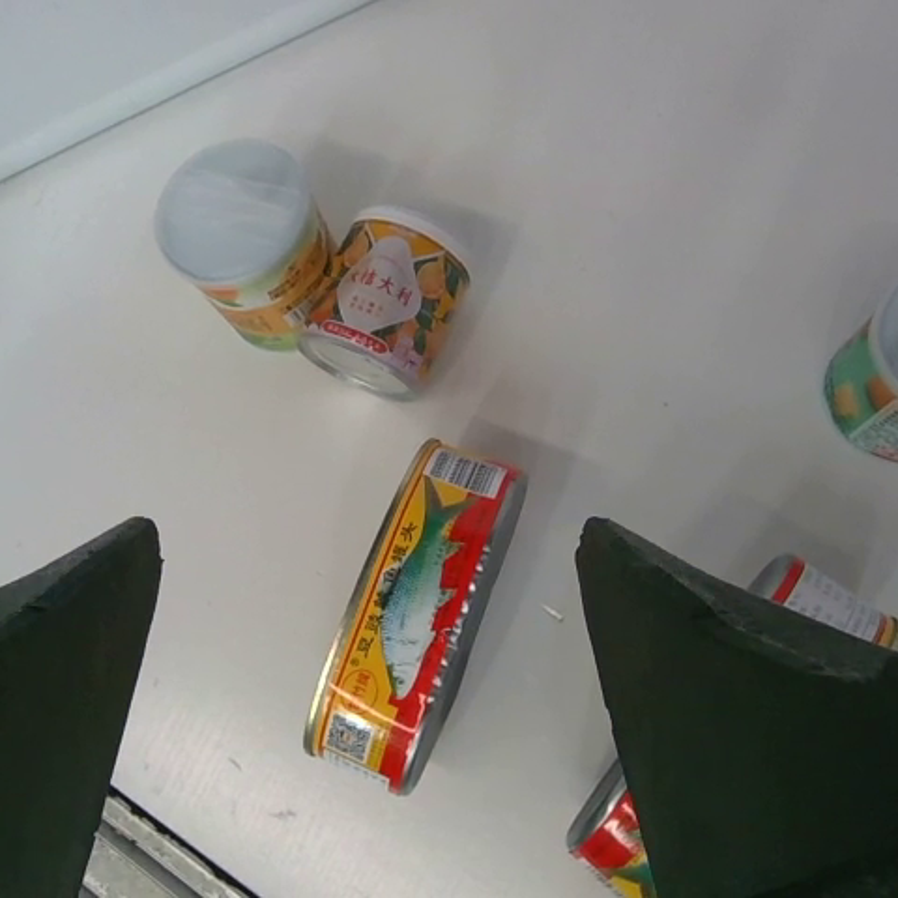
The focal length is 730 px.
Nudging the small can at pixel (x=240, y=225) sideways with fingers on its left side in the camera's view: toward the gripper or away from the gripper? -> toward the gripper
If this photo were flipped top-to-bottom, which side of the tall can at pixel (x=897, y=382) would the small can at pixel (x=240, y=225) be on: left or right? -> left
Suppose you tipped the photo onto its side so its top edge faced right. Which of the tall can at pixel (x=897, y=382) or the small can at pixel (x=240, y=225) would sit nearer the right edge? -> the small can
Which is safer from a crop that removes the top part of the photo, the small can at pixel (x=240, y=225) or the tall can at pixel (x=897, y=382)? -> the tall can
